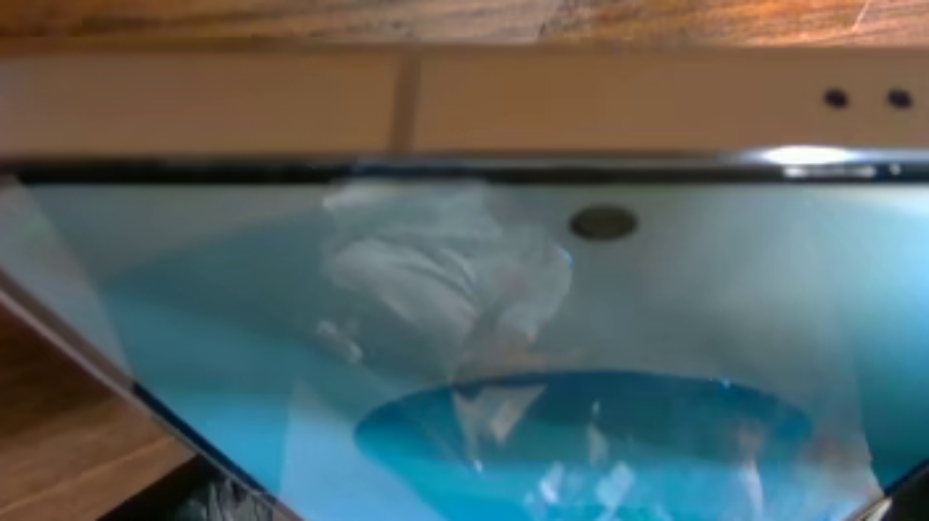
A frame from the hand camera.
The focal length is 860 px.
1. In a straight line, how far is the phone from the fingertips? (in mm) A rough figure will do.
45
